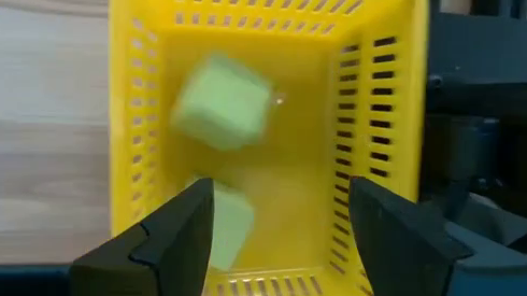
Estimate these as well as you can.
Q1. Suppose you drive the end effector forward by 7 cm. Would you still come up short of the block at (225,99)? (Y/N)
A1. N

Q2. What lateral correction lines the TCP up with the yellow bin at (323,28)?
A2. Measured sideways from the fingers, the position of the yellow bin at (323,28) is 0.9 in right.

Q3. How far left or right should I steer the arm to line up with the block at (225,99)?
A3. To be in line with the block at (225,99), the fingertips should slide 0.9 in left.

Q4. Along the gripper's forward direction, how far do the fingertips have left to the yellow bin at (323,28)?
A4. The forward distance from the fingertips along the tool axis to the yellow bin at (323,28) is 3.1 in.

